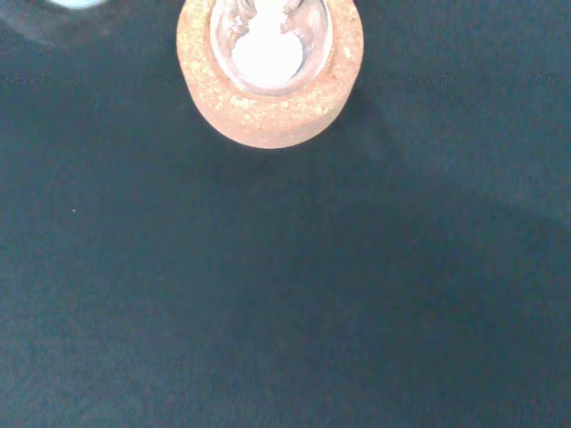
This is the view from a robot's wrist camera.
### In this photo, does the spot at (508, 167) lie less than 0.1 metres from the point the shot was taken from?
No.

### What's the range from the camera to the spot at (88, 76)?
Approx. 0.251 metres.

### Range to the spot at (478, 153)?
Approx. 0.256 metres.

### How far does the spot at (88, 76) sit from the spot at (552, 102)?
Approx. 0.217 metres.

